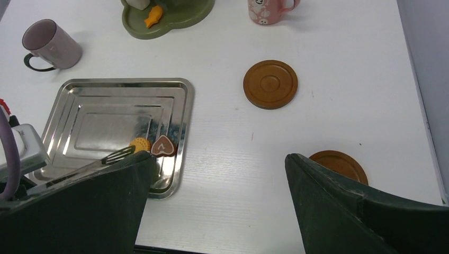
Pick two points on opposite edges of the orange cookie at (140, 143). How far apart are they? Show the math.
Real size ~ 4.3 cm
Edge pixels: (130, 145), (150, 143)
Size in pixels = sqrt((150 - 130)**2 + (145 - 143)**2) = 20 px
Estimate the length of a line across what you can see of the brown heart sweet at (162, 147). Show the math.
Real size ~ 4.6 cm
Edge pixels: (155, 141), (171, 156)
Size in pixels = sqrt((171 - 155)**2 + (156 - 141)**2) = 22 px
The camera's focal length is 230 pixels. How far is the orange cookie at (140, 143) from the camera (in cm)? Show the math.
Depth = focal length * real size / size in pixels = 230 * 4.3 / 20 = 49.5 cm
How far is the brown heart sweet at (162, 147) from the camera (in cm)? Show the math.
Depth = focal length * real size / size in pixels = 230 * 4.6 / 22 = 48.1 cm
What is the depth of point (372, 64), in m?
0.448
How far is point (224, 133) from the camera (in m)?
0.456
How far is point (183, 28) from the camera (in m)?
0.566
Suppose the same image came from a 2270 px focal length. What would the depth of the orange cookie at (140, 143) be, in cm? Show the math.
Depth = focal length * real size / size in pixels = 2270 * 4.3 / 20 = 488.1 cm
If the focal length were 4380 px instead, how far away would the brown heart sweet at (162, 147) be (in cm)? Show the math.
Depth = focal length * real size / size in pixels = 4380 * 4.6 / 22 = 915.8 cm
